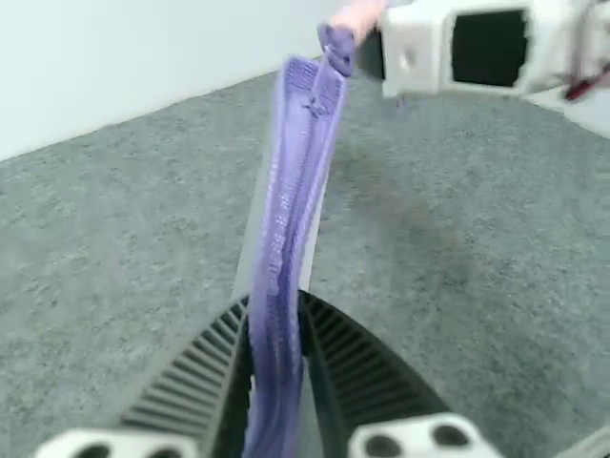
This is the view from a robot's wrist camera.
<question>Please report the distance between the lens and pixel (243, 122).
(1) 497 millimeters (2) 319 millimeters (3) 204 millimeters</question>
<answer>(1) 497 millimeters</answer>
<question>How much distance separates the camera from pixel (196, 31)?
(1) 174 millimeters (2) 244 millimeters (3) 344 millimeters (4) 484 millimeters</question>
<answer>(4) 484 millimeters</answer>
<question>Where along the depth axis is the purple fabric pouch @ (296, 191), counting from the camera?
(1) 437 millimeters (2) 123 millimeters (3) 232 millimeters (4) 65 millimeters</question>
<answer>(2) 123 millimeters</answer>
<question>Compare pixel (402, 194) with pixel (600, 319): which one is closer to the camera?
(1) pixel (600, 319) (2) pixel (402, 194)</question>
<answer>(1) pixel (600, 319)</answer>
